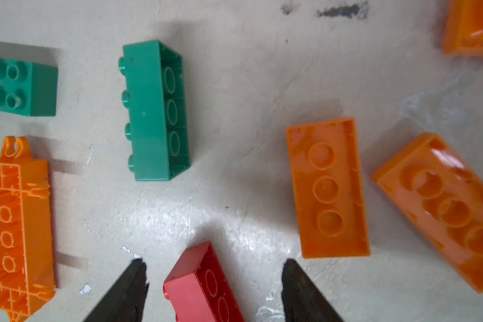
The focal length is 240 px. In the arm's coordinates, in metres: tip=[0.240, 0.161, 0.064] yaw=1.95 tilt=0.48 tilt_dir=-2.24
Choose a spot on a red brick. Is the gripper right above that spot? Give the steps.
Red brick: pixel (208, 302)
Spot straight below the gripper: (233, 225)
Gap right in the image ≈ -0.007 m
Gap up in the image ≈ -0.026 m
Image right, in the arm's axes = (cos(yaw), sin(yaw)) = (cos(1.95), sin(1.95)) = (-0.370, 0.929)
Image up, in the arm's axes = (-sin(yaw), cos(yaw)) = (-0.929, -0.370)
Move = gap right * image right + gap up * image up = -0.007 * (-0.370, 0.929) + (-0.026) * (-0.929, -0.370) = (0.027, 0.003) m
New position = tip + move = (0.240, 0.161) + (0.027, 0.003) = (0.267, 0.164) m
Distance to move = sqrt(0.027^2 + 0.003^2) = 0.027 m
Lined up (within 0.02 m)? 0.027 >= 0.02, so no
